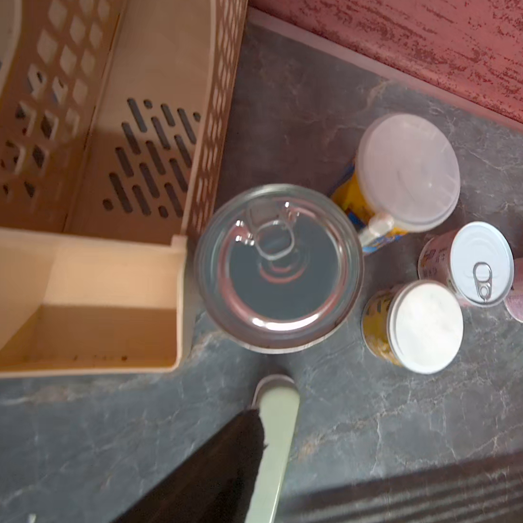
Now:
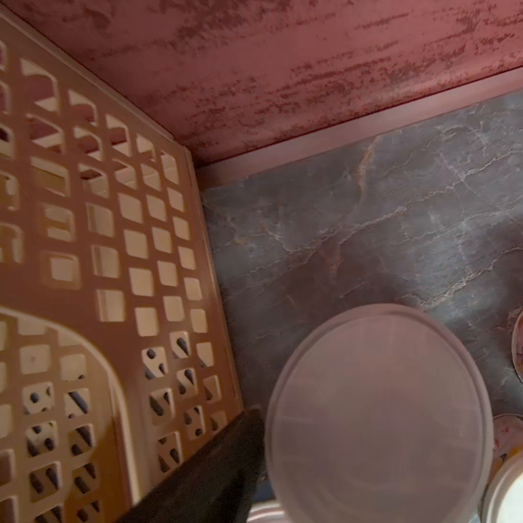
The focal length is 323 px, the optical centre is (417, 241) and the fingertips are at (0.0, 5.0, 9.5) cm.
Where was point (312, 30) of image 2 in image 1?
out of view
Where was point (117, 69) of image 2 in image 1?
out of view
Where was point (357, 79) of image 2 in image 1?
[398, 35]
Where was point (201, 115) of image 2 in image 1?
out of view
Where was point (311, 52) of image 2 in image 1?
out of view
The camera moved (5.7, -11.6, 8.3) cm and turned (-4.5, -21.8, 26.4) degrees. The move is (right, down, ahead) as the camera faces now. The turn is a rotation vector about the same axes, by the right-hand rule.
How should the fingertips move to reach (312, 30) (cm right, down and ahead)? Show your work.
In image 1: out of view, so can't triangulate
Depth ≈ 20.5 cm
Right of the camera ≈ -6.7 cm
Down from the camera ≈ -12.6 cm
From the fingertips = (right, down, depth) - fingertips = (-6.7, -12.6, 20.5) - (0.0, 5.0, 9.5) = (-6.7, -17.6, 11.0) cm
Between the fingers? no
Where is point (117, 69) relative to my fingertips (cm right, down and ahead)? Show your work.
In image 1: out of view, so can't triangulate
Depth ≈ 18.6 cm
Right of the camera ≈ -17.3 cm
Down from the camera ≈ -9.3 cm
From the fingertips = (right, down, depth) - fingertips = (-17.3, -9.3, 18.6) - (0.0, 5.0, 9.5) = (-17.3, -14.3, 9.1) cm
Between the fingers? no
